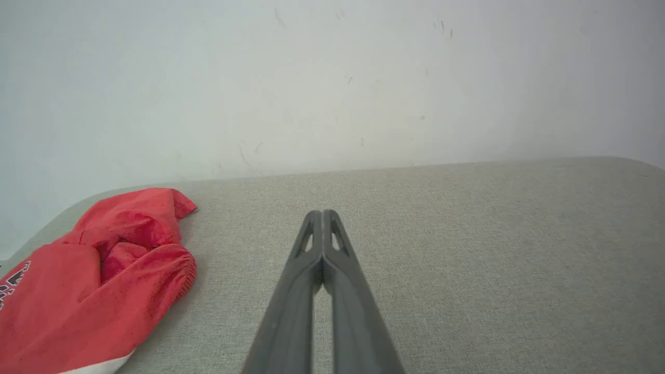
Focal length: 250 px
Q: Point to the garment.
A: 93,280
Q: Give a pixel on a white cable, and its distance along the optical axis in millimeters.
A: No white cable in view, so I can't say.
